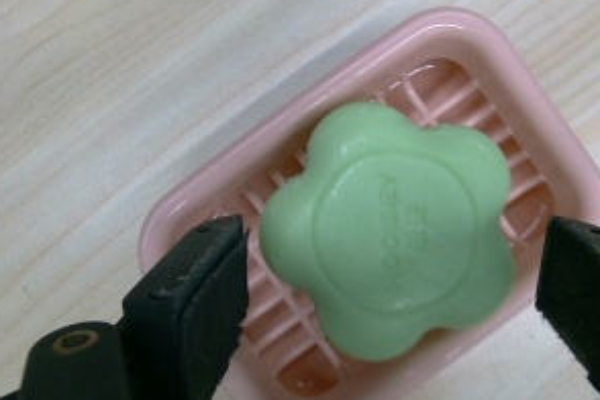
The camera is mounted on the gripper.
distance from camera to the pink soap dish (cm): 14.0
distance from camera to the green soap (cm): 10.4
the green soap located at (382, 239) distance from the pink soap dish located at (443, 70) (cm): 6.7
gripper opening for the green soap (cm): 6.2
